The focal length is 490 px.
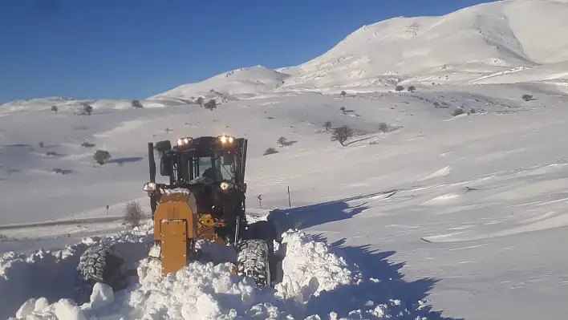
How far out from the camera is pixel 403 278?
7.06 metres

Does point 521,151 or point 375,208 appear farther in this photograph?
point 521,151

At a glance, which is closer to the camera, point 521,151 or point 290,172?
point 521,151

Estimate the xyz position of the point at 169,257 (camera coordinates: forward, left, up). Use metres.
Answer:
(6.40, 1.49, -1.27)

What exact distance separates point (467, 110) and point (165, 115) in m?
35.4

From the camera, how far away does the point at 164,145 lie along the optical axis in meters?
9.24

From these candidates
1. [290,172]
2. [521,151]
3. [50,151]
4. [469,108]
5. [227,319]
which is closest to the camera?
[227,319]

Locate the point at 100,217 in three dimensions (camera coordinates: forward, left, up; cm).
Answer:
(2203, 823, -259)

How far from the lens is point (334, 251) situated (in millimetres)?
8062

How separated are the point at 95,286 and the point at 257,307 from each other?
1.93m

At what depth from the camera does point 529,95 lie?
6103 centimetres

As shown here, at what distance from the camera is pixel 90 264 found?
6.95m

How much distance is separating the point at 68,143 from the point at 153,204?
40932 millimetres

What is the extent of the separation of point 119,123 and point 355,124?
27.1 meters

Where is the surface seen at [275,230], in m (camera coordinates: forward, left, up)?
(9.95, 0.17, -1.43)

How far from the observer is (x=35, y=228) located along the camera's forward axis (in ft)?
65.8

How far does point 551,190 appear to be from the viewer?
11.4m

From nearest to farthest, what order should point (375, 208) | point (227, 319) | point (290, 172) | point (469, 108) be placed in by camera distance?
point (227, 319) < point (375, 208) < point (290, 172) < point (469, 108)

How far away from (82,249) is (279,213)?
26.3ft

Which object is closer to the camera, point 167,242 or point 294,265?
point 167,242

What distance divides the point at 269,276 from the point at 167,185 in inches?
122

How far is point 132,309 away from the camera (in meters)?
5.39

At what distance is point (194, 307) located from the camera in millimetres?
4930
